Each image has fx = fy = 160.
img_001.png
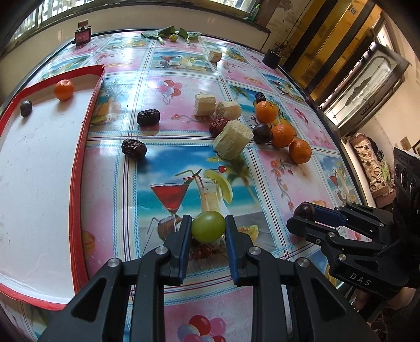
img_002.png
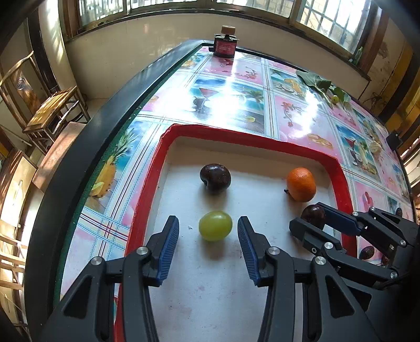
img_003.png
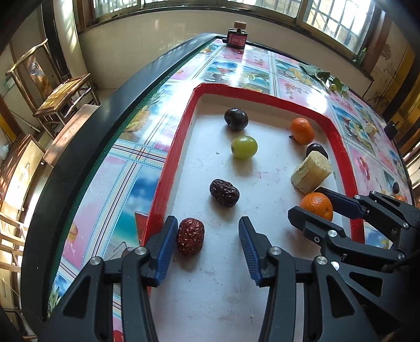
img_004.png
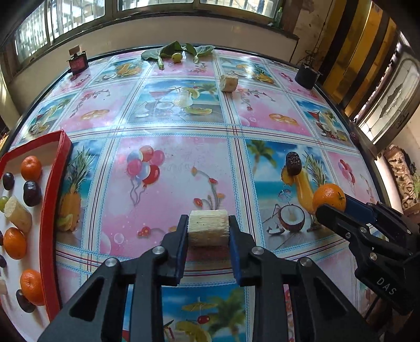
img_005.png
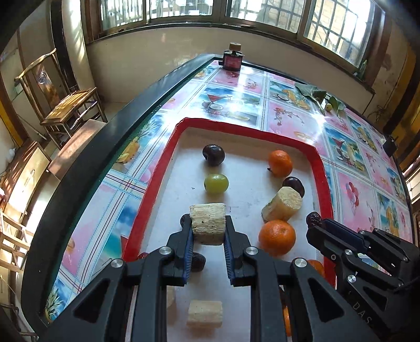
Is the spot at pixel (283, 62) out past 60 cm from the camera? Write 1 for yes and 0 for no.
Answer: 1
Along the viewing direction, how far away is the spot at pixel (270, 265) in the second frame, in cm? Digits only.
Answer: 7.0
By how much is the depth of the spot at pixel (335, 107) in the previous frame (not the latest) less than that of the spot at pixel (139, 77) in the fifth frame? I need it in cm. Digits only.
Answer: 91.5
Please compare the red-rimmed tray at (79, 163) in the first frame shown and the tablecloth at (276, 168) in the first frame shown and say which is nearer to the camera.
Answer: red-rimmed tray
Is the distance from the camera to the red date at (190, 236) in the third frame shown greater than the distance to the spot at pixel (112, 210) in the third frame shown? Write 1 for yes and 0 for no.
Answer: 0
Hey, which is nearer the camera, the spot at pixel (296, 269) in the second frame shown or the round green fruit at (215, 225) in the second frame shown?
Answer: spot at pixel (296, 269) in the second frame shown
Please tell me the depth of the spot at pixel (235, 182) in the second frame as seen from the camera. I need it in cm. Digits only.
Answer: 15.2
